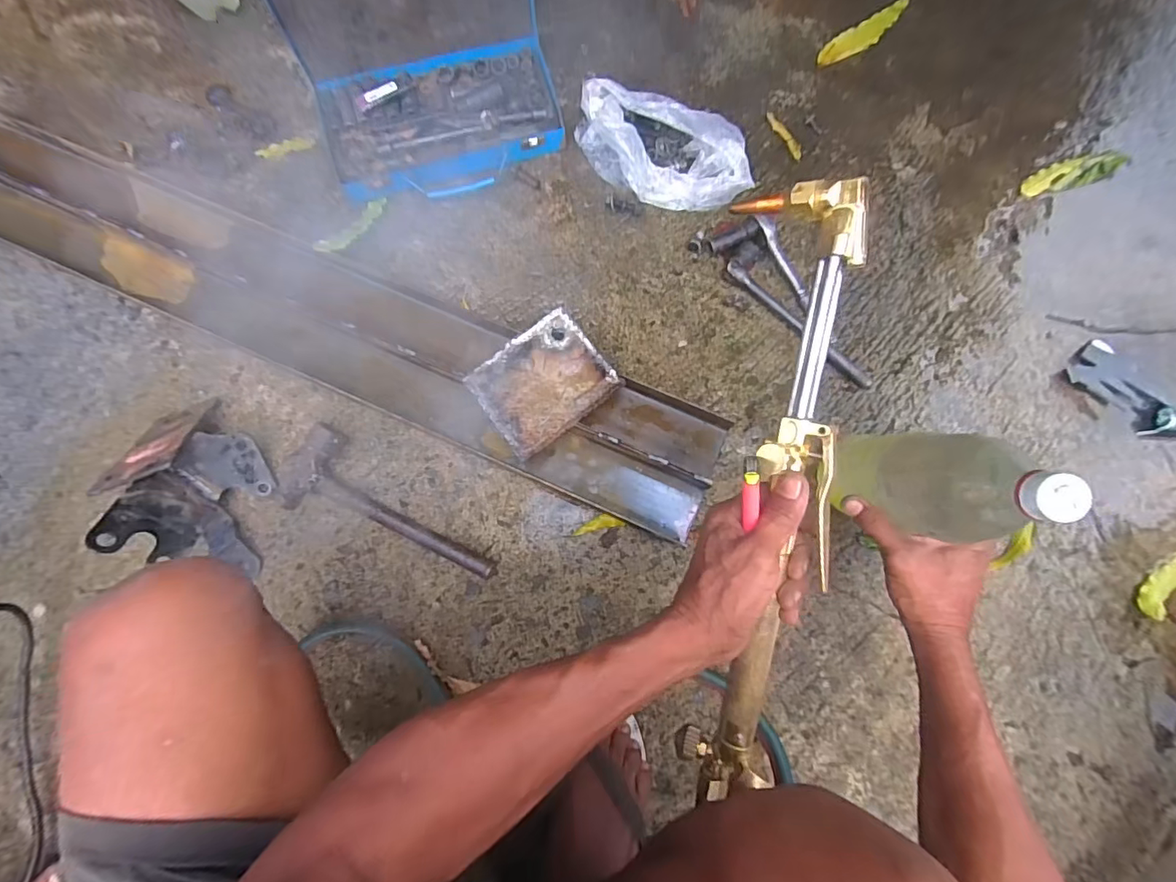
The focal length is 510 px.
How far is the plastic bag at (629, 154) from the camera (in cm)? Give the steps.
Edge pixels: (578, 125), (755, 184)
True size ~ 24.6 cm
Size in pixels = sqrt((755 - 578)**2 + (184 - 125)**2) = 187 px
Distance = focal length * true size / size in pixels = 510 * 24.6 / 187 = 67.1 cm
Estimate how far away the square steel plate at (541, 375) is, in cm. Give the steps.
Edge pixels: (491, 423), (591, 343)
True size ~ 14.7 cm
Size in pixels = sqrt((591 - 491)**2 + (423 - 343)**2) = 128 px
Distance = focal length * true size / size in pixels = 510 * 14.7 / 128 = 58.6 cm
